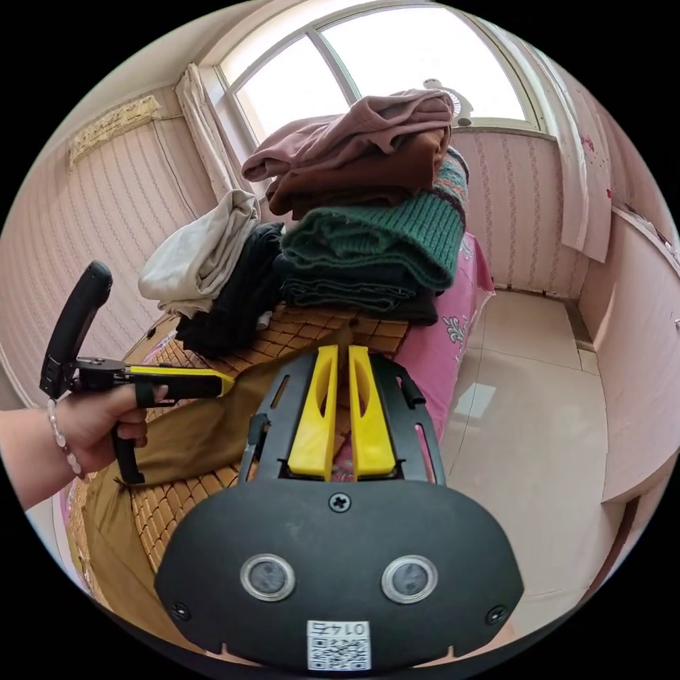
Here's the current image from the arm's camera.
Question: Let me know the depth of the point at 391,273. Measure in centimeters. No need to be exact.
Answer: 33 centimeters

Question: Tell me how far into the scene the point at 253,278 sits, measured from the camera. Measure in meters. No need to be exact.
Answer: 0.49 meters

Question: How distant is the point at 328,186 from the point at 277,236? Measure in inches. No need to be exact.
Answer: 11 inches

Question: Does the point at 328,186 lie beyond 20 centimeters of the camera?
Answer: yes

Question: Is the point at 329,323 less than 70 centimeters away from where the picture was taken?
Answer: yes

